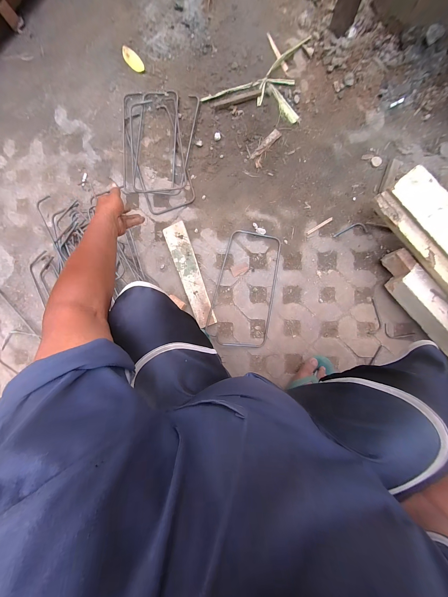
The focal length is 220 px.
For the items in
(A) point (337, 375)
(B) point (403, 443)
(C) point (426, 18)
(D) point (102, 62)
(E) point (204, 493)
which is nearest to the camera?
(E) point (204, 493)

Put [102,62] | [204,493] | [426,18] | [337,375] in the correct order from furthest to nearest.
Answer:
[102,62] > [426,18] > [337,375] > [204,493]

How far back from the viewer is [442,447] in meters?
0.26

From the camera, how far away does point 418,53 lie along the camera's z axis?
615 millimetres

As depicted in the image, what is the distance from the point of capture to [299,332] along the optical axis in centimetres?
67.8

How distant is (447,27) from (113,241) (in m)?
1.02

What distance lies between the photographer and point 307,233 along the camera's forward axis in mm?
682

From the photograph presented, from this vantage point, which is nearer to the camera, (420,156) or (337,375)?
(337,375)

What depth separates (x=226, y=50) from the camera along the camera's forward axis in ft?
2.32

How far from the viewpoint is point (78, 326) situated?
276 mm

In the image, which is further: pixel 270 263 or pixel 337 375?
pixel 270 263

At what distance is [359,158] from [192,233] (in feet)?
1.86

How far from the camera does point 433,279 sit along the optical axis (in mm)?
566

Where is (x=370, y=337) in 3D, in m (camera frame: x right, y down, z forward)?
(0.442, 0.118, 0.651)

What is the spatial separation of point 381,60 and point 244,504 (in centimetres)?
108.9

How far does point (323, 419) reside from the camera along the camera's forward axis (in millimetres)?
363

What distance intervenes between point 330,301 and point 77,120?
104.8 centimetres

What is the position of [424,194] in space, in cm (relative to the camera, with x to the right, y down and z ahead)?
(47.3, -24.4, 51.0)

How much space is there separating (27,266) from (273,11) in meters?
1.19

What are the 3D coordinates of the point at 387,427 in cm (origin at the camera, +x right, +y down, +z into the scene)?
(22.5, 17.7, 29.8)

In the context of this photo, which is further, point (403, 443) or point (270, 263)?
point (270, 263)

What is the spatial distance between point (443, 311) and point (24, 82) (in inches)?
59.70

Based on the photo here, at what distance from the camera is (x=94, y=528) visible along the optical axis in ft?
0.43
